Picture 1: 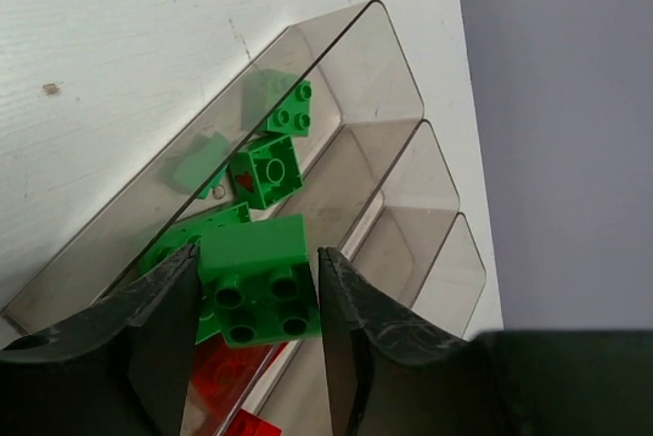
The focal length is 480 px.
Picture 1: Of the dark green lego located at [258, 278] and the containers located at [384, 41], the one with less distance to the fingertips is the dark green lego.
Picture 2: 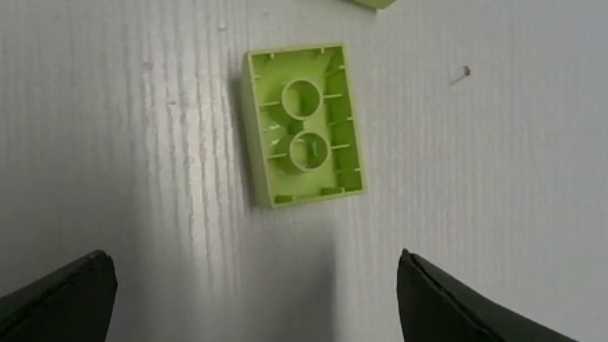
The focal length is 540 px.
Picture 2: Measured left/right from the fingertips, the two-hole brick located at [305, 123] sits 0.015 m to the right.
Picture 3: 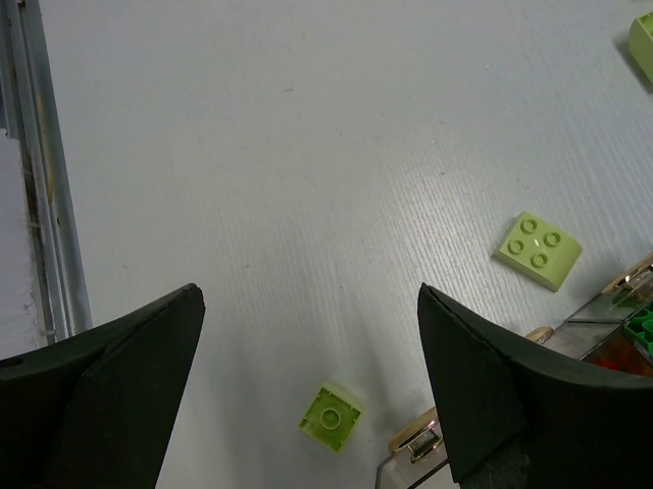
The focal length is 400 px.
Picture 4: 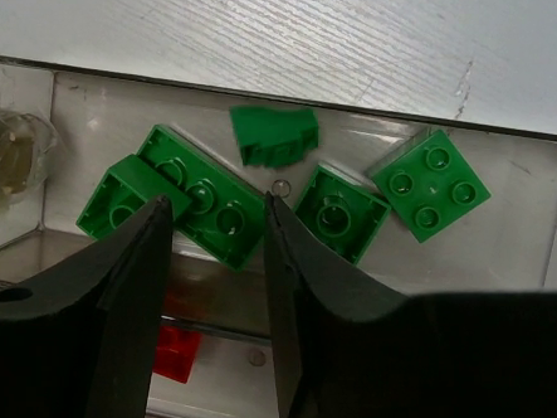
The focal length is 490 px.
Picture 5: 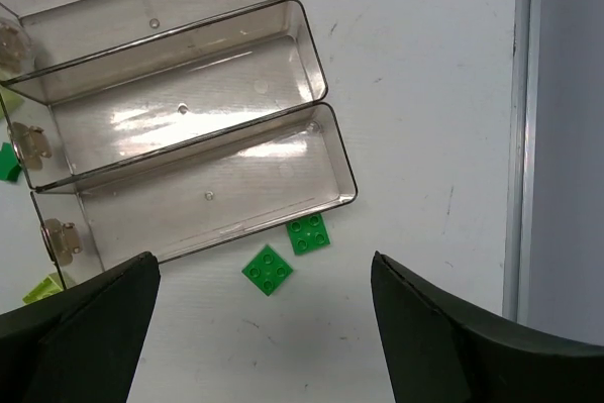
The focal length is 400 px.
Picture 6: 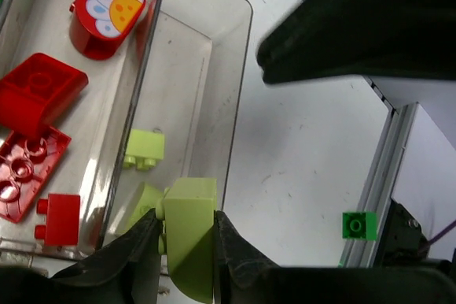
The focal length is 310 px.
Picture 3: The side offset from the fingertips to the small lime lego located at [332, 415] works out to 0.010 m to the right.
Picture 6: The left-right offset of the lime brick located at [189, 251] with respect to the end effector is 0.002 m to the right.
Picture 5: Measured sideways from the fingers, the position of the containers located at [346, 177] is 0.063 m to the right.
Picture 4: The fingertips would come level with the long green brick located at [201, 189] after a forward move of 0.037 m.
